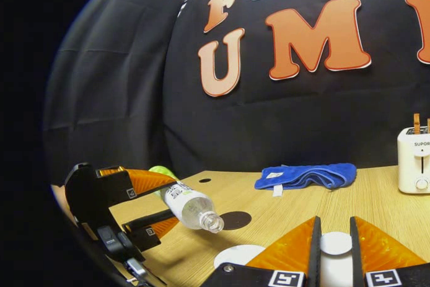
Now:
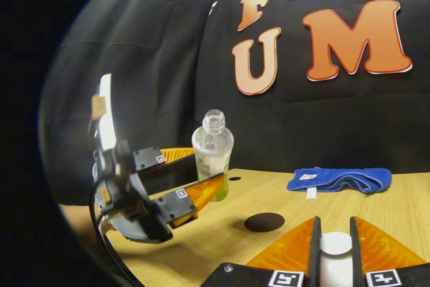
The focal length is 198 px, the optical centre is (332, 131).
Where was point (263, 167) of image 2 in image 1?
[231, 167]
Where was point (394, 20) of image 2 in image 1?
[355, 17]
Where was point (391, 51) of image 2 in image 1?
[350, 48]
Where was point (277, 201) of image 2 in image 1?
[245, 199]
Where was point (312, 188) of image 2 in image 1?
[278, 186]
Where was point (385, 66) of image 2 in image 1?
[344, 63]
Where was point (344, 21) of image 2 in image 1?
[305, 20]
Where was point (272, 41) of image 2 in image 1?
[236, 42]
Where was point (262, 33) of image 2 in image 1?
[226, 34]
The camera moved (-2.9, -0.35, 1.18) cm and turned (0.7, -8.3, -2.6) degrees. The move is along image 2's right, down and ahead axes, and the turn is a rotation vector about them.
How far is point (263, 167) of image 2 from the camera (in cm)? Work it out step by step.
In image 1: (231, 167)
Lens distortion: too large to triangulate
Depth by eye: about 79.0 cm
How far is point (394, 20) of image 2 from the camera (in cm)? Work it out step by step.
In image 1: (355, 17)
Lens distortion: too large to triangulate
Depth by eye: about 51.9 cm
